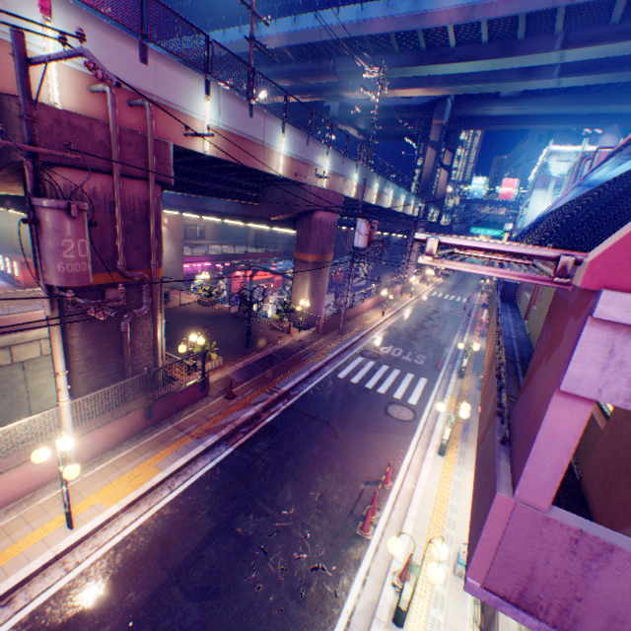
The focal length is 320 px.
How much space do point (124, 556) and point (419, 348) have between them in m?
18.9

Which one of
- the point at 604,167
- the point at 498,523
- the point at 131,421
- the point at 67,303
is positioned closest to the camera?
the point at 498,523

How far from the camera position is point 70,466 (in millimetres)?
6551

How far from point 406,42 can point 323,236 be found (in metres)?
24.8

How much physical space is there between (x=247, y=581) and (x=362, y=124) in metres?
62.2

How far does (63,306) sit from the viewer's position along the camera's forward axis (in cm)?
909

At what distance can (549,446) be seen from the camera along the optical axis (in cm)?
252

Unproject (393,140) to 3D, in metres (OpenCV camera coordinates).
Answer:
(14.95, -33.37, 60.16)

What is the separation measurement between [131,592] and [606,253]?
9.37 m

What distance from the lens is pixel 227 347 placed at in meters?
17.2

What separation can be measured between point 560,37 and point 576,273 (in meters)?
37.7

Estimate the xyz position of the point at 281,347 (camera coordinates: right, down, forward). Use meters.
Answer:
(-1.94, 1.82, 17.97)

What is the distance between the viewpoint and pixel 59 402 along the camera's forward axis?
25.6 ft

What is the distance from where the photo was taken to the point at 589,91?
124ft

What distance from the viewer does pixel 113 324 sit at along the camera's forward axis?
1027 cm

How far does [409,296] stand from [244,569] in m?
33.1

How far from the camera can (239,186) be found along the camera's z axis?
19094mm

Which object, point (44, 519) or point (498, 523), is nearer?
point (498, 523)

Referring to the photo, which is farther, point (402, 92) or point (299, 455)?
point (402, 92)

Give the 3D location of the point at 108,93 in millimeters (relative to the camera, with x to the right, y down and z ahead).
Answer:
(-5478, -5896, 8367)

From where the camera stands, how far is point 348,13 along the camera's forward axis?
30469 mm

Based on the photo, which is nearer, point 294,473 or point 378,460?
point 294,473

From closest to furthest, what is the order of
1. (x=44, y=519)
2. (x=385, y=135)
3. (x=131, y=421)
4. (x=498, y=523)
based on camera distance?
1. (x=498, y=523)
2. (x=44, y=519)
3. (x=131, y=421)
4. (x=385, y=135)
